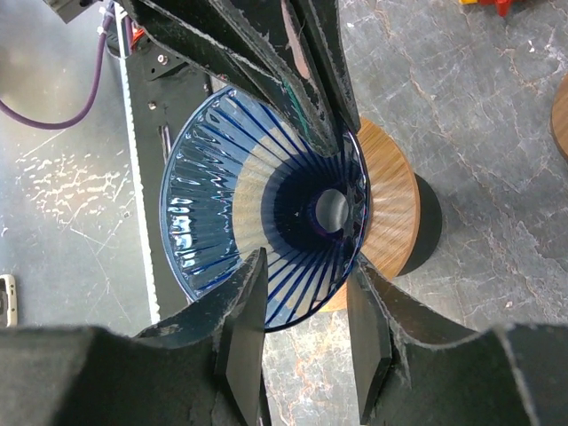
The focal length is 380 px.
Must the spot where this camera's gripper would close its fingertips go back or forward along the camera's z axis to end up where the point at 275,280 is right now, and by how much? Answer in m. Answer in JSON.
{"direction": "forward", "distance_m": 0.023}

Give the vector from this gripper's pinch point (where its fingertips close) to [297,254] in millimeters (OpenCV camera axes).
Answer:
(-3, 3, 38)

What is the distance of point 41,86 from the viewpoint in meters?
0.59

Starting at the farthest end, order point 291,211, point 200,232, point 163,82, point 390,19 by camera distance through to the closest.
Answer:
point 163,82 → point 390,19 → point 291,211 → point 200,232

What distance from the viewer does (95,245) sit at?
19.63 inches

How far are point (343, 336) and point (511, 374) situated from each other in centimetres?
31.3

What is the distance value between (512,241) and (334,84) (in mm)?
218

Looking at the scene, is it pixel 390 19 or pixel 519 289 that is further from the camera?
pixel 390 19

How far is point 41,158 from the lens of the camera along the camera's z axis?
57.3 cm

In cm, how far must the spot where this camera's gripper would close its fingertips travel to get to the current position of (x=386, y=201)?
4.7

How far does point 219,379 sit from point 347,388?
300 mm

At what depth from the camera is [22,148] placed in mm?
600

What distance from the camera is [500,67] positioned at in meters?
0.28

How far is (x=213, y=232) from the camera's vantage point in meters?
0.19

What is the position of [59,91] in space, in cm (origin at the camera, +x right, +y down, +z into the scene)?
(-31.7, -17.1, 56.4)

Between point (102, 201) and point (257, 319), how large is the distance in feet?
1.52

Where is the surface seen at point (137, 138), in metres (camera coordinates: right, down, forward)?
(-0.174, -0.088, 0.470)

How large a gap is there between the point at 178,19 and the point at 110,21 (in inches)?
18.89

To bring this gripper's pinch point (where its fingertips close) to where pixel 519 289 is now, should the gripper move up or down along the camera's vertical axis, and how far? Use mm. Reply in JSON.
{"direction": "down", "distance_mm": 38}

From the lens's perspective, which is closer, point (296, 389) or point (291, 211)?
point (291, 211)

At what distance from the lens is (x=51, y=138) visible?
56.3 centimetres

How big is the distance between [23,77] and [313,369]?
1.994 feet

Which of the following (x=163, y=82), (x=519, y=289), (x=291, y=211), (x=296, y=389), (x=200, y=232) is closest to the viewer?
(x=200, y=232)

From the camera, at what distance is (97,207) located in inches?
19.77

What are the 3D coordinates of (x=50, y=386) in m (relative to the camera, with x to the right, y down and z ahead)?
(-0.019, 0.014, 0.032)

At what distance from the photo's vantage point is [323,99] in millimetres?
120

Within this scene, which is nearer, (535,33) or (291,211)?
(291,211)
